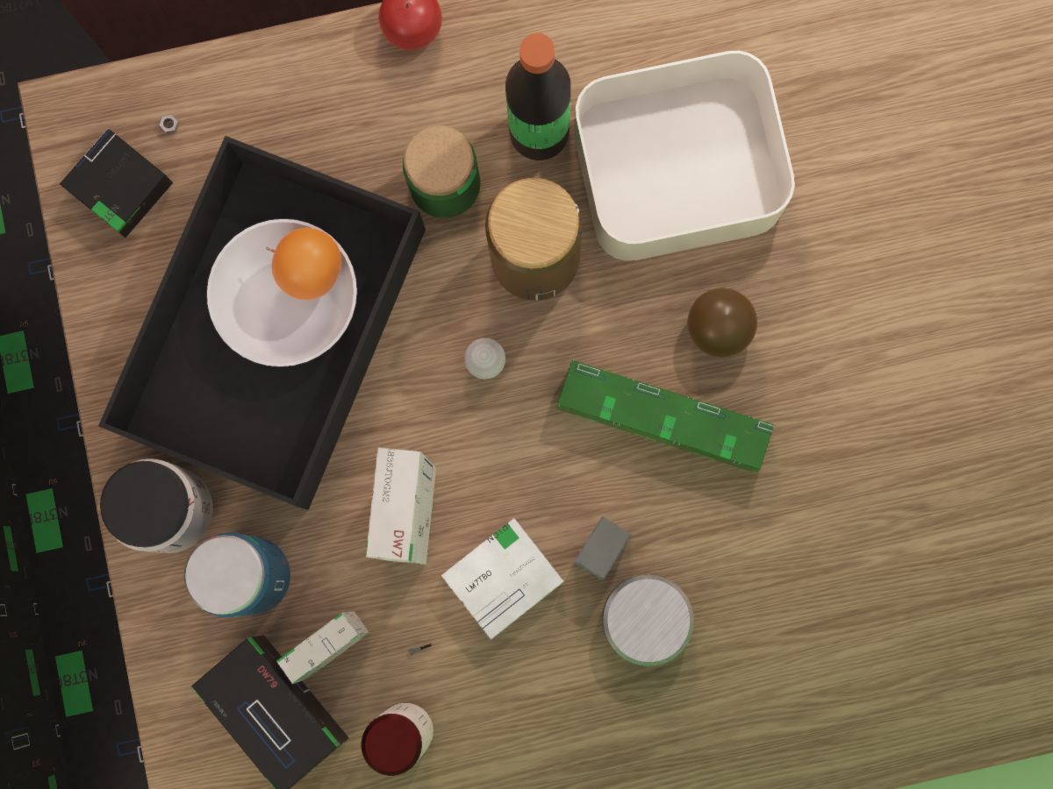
Between the point at (64, 579) and the jar near (533, 238), how far is it? Measure in m. Leave out the unit.
Answer:
1.2
Between the box near (665, 416) and the ball near (484, 358), how far is it? Measure in m. Leave out the unit.
Answer:
0.2
Between the point at (497, 31) and the point at (77, 742), how far is it? Measure in m. Leave out the unit.
Answer:
1.3
Between the point at (196, 430) and the point at (384, 540), how far is it? Measure in m. Leave out the unit.
Answer:
0.3
